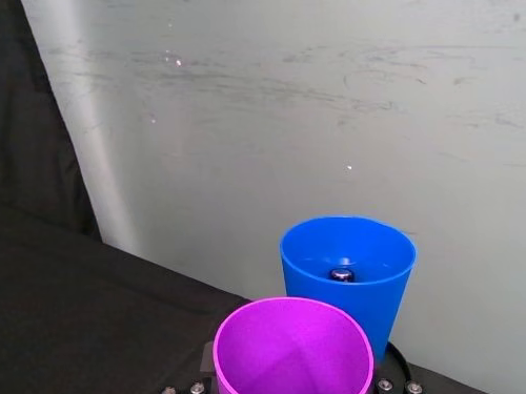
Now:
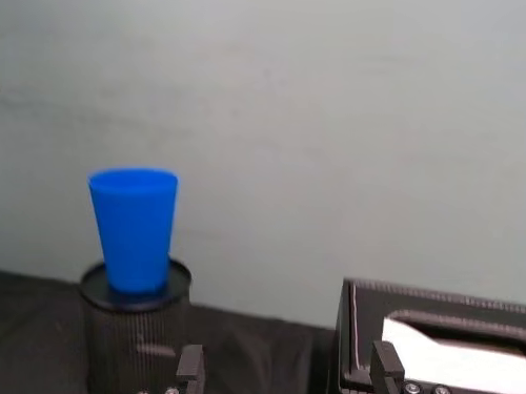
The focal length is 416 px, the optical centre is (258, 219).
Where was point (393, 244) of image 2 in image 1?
out of view
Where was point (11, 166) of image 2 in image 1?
[194, 141]
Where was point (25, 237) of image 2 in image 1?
[207, 212]
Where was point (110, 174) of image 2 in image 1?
[307, 231]
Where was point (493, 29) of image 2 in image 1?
out of view
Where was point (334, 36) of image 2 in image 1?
out of view
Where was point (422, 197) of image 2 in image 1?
out of view
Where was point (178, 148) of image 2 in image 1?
[374, 125]
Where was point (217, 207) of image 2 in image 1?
[418, 199]
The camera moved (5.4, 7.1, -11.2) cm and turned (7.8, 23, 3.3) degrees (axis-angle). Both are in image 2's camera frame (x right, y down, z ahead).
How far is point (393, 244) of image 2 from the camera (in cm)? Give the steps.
Same point in image 1: out of view, so can't triangulate
Depth by eye ≈ 72.1 cm
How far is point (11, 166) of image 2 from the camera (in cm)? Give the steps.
Same point in image 1: (194, 141)
Lens distortion: small
Without the rotation = (194, 141) rotated by (-7.8, -23, -3.3) degrees = (0, 201)
Shift in y = 201 − 166 = 35 px
Pixels from centre = 201 − 219 = -18 px
Depth = (focal length × move down − pixels from centre × move ahead) / shift = (416 × 7.1 − (-18) × (-11.2)) / 35 = (2953.6 − 201.6) / 35 = 2752 / 35 = 78.6 cm
